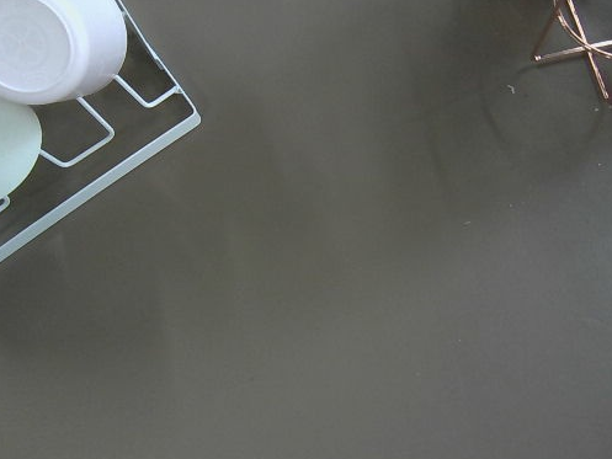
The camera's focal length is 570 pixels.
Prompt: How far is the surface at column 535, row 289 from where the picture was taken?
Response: In camera coordinates, the surface at column 535, row 289 has a depth of 37.5 cm.

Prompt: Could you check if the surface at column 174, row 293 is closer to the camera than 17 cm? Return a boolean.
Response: False

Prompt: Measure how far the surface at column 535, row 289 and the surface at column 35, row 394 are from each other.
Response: The estimated distance from the surface at column 35, row 394 to the surface at column 535, row 289 is 34.0 cm.

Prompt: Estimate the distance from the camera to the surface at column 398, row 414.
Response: From where the picture was taken, the surface at column 398, row 414 is about 36.1 cm away.

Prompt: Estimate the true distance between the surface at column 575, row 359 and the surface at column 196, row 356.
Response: The estimated distance from the surface at column 196, row 356 to the surface at column 575, row 359 is 24.8 cm.

